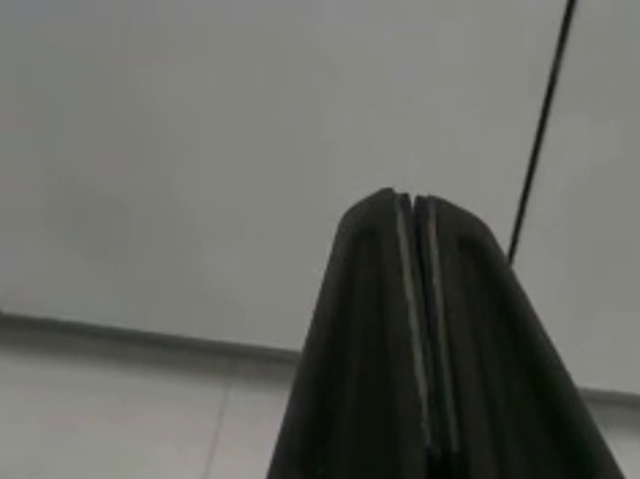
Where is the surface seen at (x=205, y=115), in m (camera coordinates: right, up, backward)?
(-0.064, 0.070, -0.511)

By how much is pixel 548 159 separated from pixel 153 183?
242 mm

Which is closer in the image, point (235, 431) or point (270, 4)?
point (270, 4)

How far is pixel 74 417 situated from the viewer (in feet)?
2.573

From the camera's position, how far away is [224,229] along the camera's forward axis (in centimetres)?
59.9

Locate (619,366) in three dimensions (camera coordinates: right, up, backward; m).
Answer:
(0.231, -0.098, -0.682)

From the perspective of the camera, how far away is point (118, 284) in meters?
0.673

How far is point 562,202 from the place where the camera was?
0.538m

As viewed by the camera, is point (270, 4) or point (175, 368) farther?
point (175, 368)

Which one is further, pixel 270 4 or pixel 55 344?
pixel 55 344

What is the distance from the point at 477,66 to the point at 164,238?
26.1 centimetres

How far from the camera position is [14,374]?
808 millimetres

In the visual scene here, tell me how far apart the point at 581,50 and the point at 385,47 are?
0.097m

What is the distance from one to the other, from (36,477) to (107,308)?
6.62 inches

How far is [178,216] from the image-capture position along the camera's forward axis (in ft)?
1.949

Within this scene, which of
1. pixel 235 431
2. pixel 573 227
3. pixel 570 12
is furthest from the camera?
pixel 235 431

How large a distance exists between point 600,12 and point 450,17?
70 mm

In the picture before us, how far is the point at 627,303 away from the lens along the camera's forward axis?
61.4cm

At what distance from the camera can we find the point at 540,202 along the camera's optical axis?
0.541m

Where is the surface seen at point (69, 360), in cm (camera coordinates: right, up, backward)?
(-22.5, -11.0, -81.7)

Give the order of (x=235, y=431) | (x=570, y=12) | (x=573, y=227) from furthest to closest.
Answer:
1. (x=235, y=431)
2. (x=573, y=227)
3. (x=570, y=12)

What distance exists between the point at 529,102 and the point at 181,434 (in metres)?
0.448

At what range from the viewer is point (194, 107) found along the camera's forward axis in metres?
0.506
